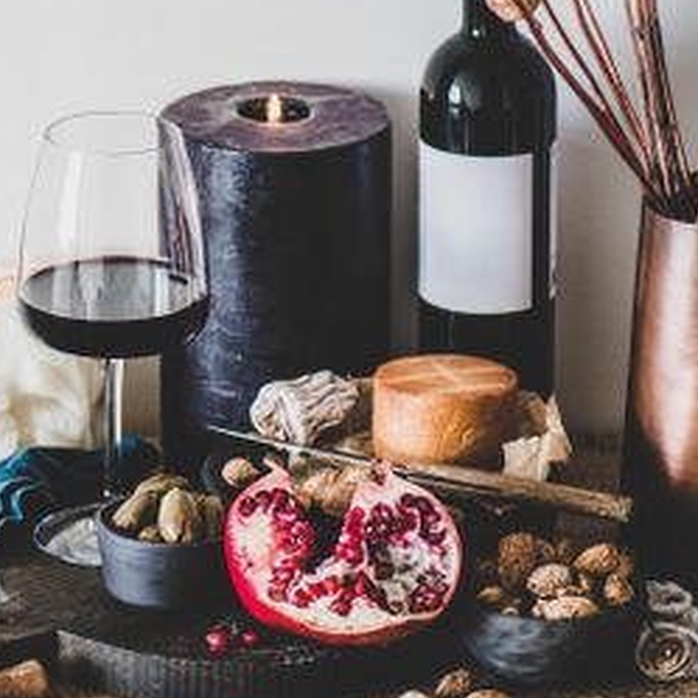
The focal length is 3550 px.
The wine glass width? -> 0.09 metres
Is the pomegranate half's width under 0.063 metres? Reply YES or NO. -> NO
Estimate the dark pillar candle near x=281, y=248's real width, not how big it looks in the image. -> 0.10 metres
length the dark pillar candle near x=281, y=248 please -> 0.21 metres
